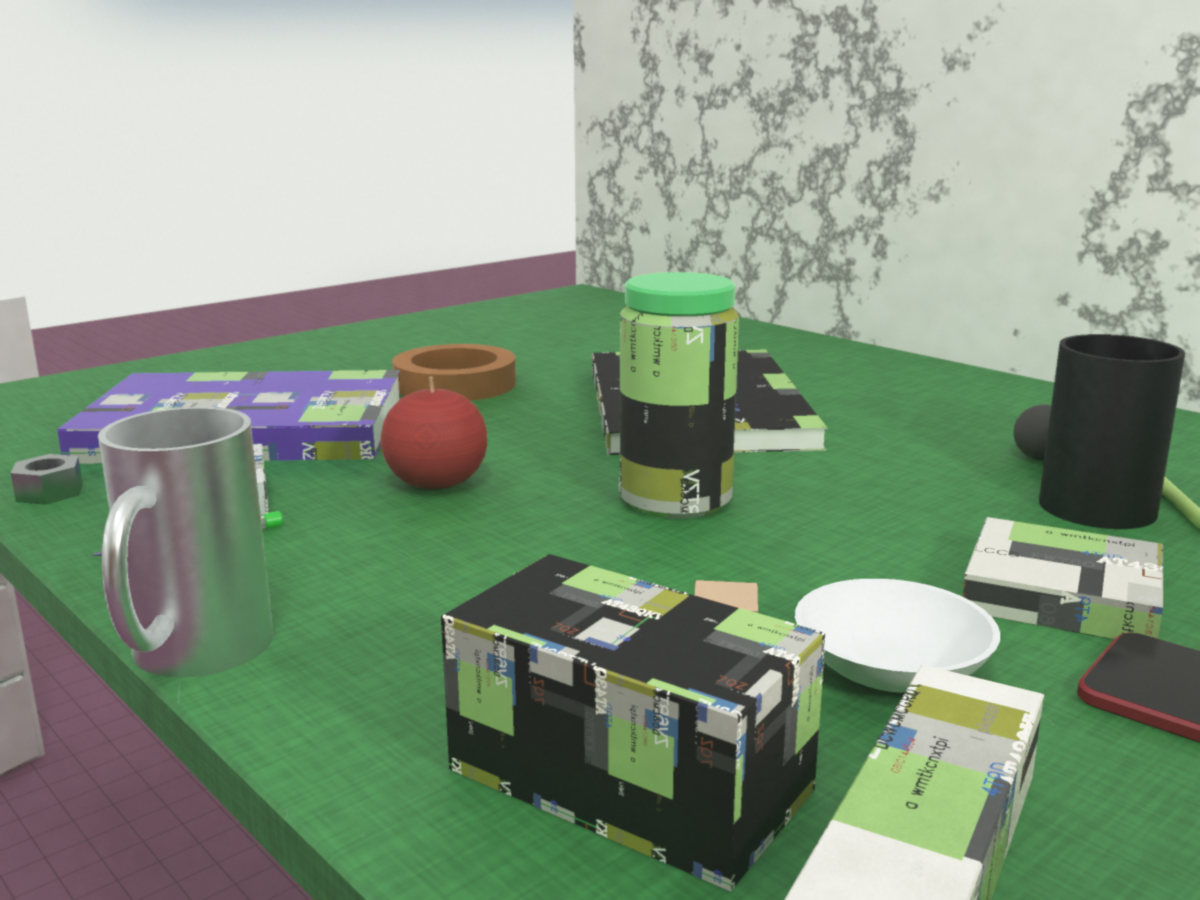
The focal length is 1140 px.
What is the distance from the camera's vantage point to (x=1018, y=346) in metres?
1.034

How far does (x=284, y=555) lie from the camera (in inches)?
26.32

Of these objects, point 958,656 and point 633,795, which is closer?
point 633,795

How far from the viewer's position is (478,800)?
44.8 cm

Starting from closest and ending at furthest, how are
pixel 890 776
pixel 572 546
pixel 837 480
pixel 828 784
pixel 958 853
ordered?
pixel 958 853 < pixel 890 776 < pixel 828 784 < pixel 572 546 < pixel 837 480

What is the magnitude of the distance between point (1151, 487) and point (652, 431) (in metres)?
0.306

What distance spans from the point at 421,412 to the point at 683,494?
0.581ft

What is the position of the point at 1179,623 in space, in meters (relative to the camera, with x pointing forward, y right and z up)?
(0.585, 0.297, -0.089)

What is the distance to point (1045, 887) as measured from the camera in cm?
40.0

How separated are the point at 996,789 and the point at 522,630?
176mm

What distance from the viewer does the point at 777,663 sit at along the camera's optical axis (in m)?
0.407

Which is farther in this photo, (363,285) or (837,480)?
(363,285)

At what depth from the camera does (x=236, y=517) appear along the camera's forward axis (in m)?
0.529

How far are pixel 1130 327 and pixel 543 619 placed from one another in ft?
2.344

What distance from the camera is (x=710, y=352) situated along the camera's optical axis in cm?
68.3

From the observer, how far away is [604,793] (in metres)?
0.419

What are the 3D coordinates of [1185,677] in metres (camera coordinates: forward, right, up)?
(0.518, 0.265, -0.103)
